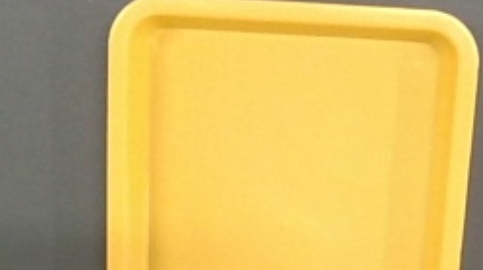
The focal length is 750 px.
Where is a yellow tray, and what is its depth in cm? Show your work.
Position in the image: (290, 218)
Endpoints: (106, 207), (463, 229)
Size in the image = √((463 - 106)² + (229 - 207)²) = 358 px
True size ≈ 26.6 cm
Depth = focal length · true size / size in the image = 750 · 26.6 / 358 = 55.7 cm
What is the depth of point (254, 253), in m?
0.589
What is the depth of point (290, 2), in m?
0.532
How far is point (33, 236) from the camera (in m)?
0.596
